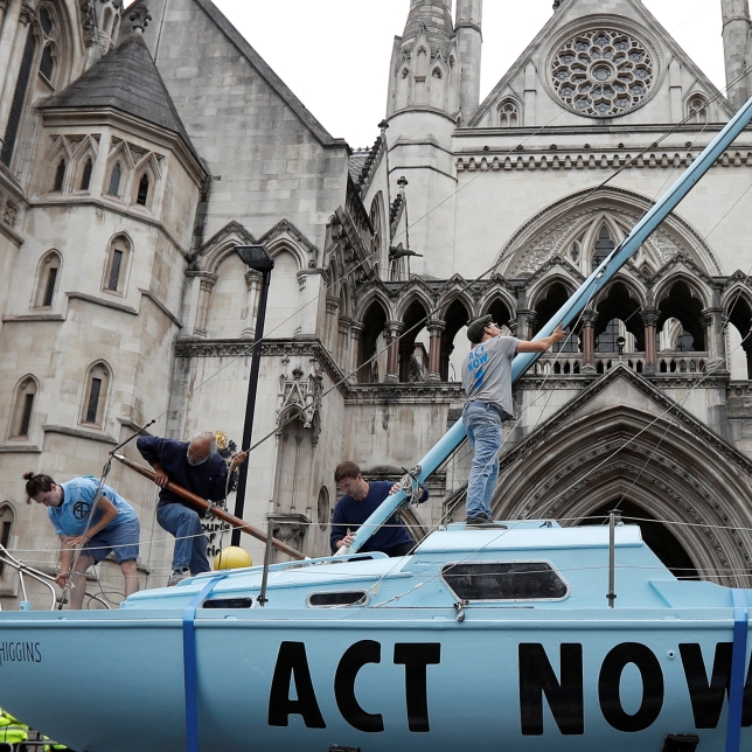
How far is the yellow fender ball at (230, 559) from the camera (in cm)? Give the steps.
Edges: (213, 564), (252, 559)
Physical span: about 38.1 cm
Apparent span = sqrt((252 - 213)^2 + (564 - 559)^2) = 39 px
Focal length: about 990 px
Depth = focal length * physical span / apparent span = 990 * 38.1 / 39 = 967.2 cm
